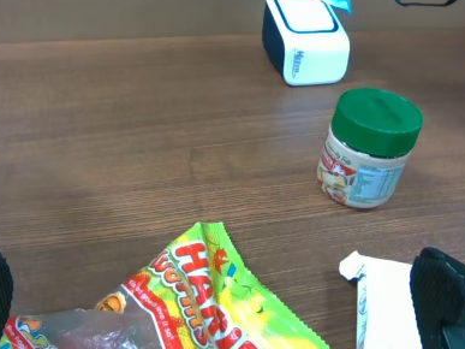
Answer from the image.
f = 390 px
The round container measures 62 millimeters across.
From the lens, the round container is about 293 millimeters away.
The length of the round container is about 99 millimeters.
